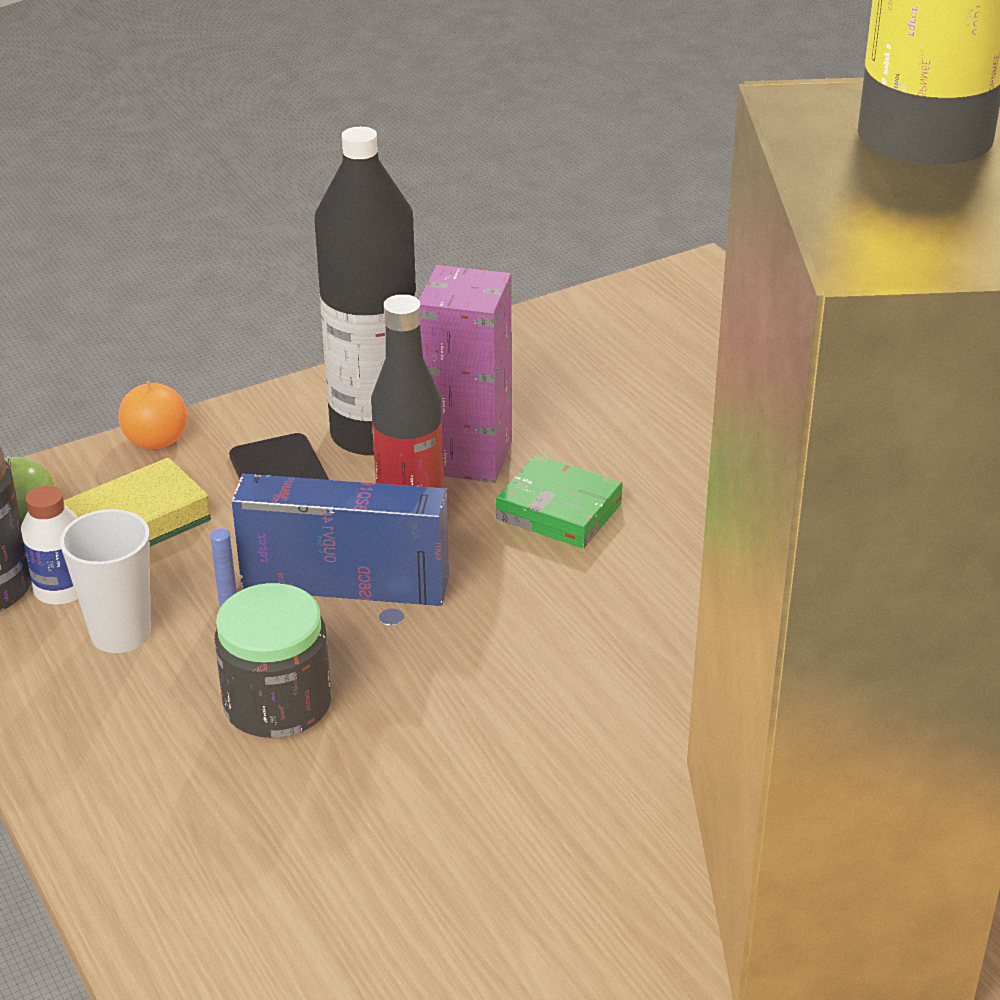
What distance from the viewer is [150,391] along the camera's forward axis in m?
1.773

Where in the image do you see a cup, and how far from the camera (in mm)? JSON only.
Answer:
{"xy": [112, 582], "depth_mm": 1514}

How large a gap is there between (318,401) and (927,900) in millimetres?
868

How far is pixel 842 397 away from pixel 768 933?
417 mm

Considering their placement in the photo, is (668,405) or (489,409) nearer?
(489,409)

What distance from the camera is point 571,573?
164.9 cm

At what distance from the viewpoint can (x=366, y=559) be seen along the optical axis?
1593 millimetres

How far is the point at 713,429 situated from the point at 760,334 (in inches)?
7.48

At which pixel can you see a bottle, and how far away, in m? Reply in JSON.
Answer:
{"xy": [359, 281], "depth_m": 1.674}

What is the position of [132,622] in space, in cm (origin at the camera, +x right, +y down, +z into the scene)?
(-30.1, 10.0, 155.3)

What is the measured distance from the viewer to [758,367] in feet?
3.596

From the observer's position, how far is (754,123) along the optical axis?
1.081 meters

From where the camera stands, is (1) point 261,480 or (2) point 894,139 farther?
(1) point 261,480

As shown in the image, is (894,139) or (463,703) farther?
(463,703)

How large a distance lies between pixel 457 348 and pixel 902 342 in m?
0.764

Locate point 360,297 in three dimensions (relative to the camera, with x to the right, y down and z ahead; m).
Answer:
(-0.124, -0.180, 1.684)

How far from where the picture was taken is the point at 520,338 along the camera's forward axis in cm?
195.1

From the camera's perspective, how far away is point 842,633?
106.5 cm

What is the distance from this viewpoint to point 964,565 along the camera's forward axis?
1.040 metres
